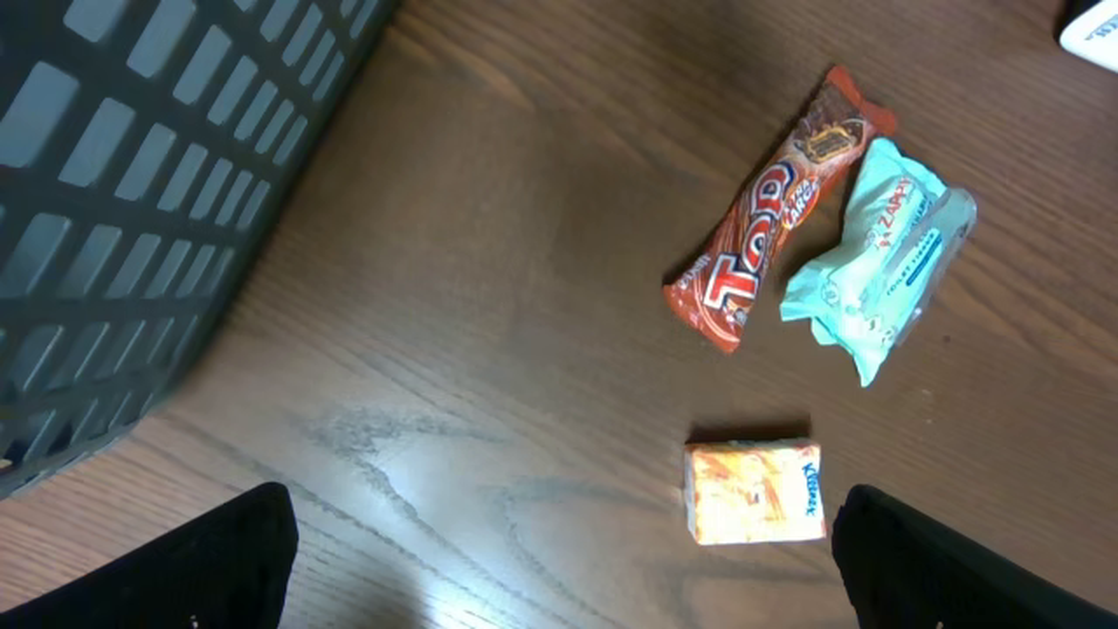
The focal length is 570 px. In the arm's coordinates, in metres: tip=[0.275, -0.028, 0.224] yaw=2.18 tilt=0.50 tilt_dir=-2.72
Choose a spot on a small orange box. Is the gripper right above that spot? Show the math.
Small orange box: at (755, 500)
Going straight down, the gripper lands at: (520, 388)
Error right in the image ≈ 0.127 m
Error up in the image ≈ -0.058 m
Image right, in the arm's axes = (cos(yaw), sin(yaw)) = (cos(2.18), sin(2.18)) = (-0.572, 0.820)
Image up, in the arm's axes = (-sin(yaw), cos(yaw)) = (-0.820, -0.572)
Move = error right × image right + error up × image up = 0.127 × (-0.572, 0.820) + (-0.058) × (-0.820, -0.572) = (-0.025, 0.137) m
New position = tip + move = (0.275, -0.028) + (-0.025, 0.137) = (0.250, 0.109) m
Length of the move = √((-0.025)² + 0.137²) = 0.139 m
Lined up (within 0.02 m)? 0.139 ≥ 0.02, so no
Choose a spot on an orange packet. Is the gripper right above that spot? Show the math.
Orange packet: at (711, 294)
Going straight down, the gripper lands at: (520, 388)
Error right in the image ≈ 0.104 m
Error up in the image ≈ 0.054 m
Image right, in the arm's axes = (cos(yaw), sin(yaw)) = (cos(2.18), sin(2.18)) = (-0.572, 0.820)
Image up, in the arm's axes = (-sin(yaw), cos(yaw)) = (-0.820, -0.572)
Move = error right × image right + error up × image up = 0.104 × (-0.572, 0.820) + 0.054 × (-0.820, -0.572) = (-0.104, 0.054) m
New position = tip + move = (0.275, -0.028) + (-0.104, 0.054) = (0.171, 0.026) m
Length of the move = √((-0.104)² + 0.054²) = 0.117 m
Lined up (within 0.02 m)? 0.117 ≥ 0.02, so no
